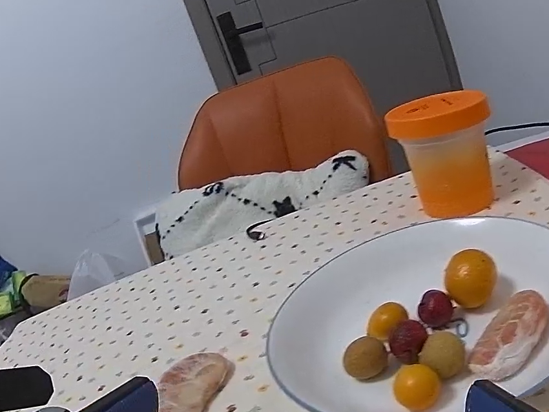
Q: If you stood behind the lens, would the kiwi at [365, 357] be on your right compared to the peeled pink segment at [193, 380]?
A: yes
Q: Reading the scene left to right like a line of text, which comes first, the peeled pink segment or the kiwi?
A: the peeled pink segment
